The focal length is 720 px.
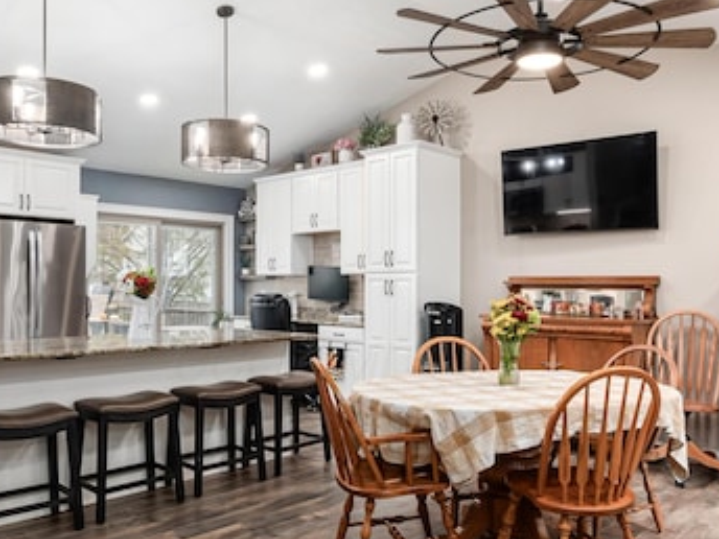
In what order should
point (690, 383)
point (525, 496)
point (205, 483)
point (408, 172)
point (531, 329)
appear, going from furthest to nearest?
1. point (408, 172)
2. point (690, 383)
3. point (205, 483)
4. point (531, 329)
5. point (525, 496)

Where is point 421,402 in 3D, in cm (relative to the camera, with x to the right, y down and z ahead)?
(25, 55, 294)

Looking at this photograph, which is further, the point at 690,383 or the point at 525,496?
the point at 690,383

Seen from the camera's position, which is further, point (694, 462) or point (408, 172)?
point (408, 172)

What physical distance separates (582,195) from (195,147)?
10.2 ft

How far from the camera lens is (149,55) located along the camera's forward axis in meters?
5.39

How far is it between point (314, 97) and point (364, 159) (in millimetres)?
705

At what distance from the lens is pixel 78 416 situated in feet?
11.3

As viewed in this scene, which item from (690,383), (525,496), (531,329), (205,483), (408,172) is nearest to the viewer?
(525,496)

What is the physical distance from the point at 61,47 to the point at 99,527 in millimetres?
3313

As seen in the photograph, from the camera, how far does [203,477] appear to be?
4.38 meters

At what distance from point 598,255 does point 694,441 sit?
1520 mm

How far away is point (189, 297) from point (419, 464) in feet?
18.0

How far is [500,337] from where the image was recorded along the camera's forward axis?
130 inches

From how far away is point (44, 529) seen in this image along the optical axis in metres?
3.38

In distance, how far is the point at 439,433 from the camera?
109 inches

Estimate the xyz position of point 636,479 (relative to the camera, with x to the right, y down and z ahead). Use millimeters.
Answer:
(1769, 1355, 4643)

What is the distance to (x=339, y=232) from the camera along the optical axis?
7.45 meters

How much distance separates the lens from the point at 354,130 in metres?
7.52

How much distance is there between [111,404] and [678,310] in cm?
389

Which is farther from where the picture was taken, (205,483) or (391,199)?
(391,199)

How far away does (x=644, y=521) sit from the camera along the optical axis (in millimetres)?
3789

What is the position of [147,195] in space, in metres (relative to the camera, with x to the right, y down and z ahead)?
(-2.21, -0.75, 7.51)
